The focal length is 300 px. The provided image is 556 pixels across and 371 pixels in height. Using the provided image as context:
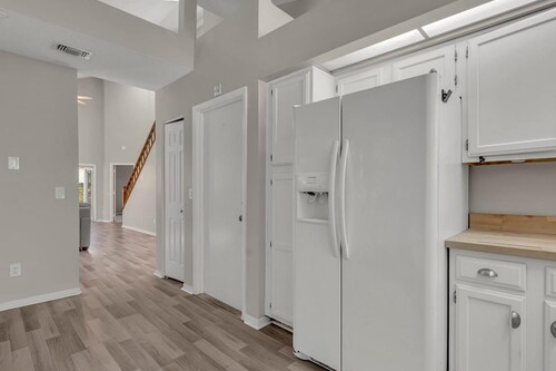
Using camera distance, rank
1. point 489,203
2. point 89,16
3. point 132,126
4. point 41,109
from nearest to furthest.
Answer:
point 489,203 → point 89,16 → point 41,109 → point 132,126

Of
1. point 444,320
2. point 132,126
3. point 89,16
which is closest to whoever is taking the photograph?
point 444,320

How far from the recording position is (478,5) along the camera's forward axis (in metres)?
1.65

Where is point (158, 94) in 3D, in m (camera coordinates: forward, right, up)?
(4.45, -1.75, 1.33)

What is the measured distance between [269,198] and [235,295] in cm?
117

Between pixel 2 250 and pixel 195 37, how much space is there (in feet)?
10.3

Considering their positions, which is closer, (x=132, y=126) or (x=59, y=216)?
(x=59, y=216)

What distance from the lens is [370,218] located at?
5.71 feet

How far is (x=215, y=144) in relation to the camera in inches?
136

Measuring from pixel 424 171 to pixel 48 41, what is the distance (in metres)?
3.53

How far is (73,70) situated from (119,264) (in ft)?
9.60

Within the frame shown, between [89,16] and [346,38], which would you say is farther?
[89,16]

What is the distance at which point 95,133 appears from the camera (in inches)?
406

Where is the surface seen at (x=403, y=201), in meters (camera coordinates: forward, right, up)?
(1.61, 0.69, -0.09)

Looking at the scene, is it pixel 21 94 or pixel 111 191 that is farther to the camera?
pixel 111 191

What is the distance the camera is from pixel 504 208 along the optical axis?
191 centimetres

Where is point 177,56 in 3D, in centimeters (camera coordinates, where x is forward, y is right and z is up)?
(350, -115, 148)

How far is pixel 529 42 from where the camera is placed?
1640 millimetres

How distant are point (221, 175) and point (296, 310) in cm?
176

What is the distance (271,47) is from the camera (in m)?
2.68

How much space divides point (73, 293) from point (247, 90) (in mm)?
3110

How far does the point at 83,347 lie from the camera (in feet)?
7.75

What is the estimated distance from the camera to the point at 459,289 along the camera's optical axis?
1572 millimetres
